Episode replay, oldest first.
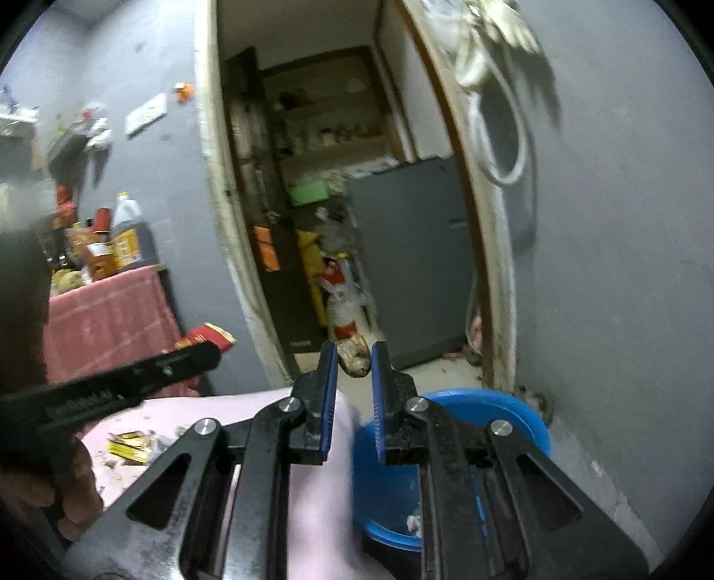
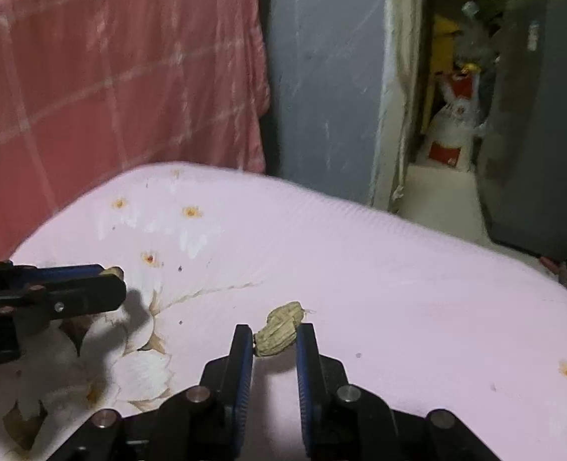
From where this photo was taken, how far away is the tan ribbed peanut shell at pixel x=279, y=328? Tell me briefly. 120mm.
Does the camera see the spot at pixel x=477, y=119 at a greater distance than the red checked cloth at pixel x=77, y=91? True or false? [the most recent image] True.
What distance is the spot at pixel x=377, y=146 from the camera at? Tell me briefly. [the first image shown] Roughly 1828mm.
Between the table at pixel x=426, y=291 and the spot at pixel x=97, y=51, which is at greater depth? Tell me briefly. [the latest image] The spot at pixel x=97, y=51 is further.
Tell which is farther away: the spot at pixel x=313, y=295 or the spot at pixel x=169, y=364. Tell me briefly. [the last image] The spot at pixel x=313, y=295, it's more distant.
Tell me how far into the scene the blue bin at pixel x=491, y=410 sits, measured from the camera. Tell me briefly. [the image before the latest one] 338mm.
